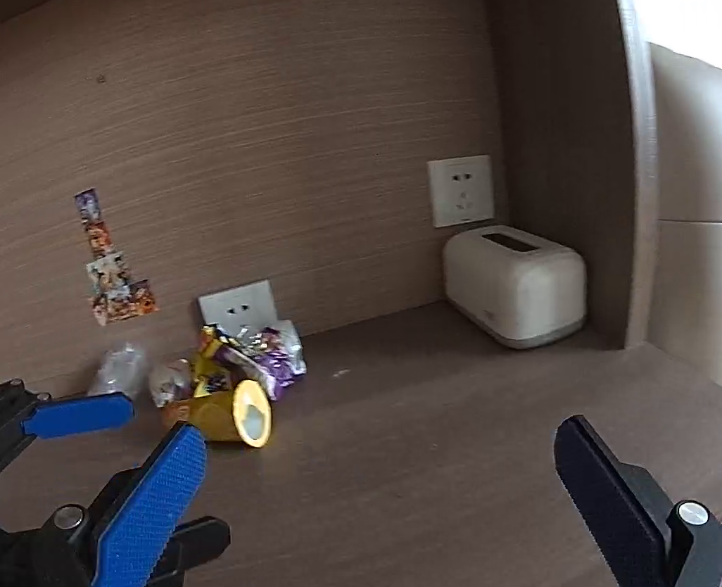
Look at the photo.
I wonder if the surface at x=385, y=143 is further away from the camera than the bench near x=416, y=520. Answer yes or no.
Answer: Yes.
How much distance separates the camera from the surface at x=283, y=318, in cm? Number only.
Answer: 52.5
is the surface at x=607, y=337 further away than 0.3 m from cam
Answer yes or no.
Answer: Yes.
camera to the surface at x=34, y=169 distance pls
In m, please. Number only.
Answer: 0.384
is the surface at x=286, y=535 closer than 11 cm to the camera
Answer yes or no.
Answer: No.
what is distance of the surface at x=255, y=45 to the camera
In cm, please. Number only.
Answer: 41.3
